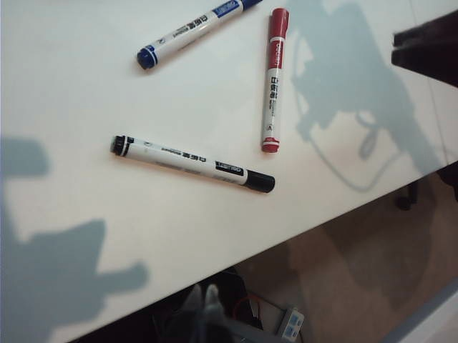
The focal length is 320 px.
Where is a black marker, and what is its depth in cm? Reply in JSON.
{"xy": [127, 146], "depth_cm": 24.0}
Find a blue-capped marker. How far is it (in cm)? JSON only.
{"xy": [183, 36], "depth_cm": 27.1}
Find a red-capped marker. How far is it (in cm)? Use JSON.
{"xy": [280, 16], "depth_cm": 32.2}
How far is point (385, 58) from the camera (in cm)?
42.3
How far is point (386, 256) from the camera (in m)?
1.603
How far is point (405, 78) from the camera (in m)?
0.442
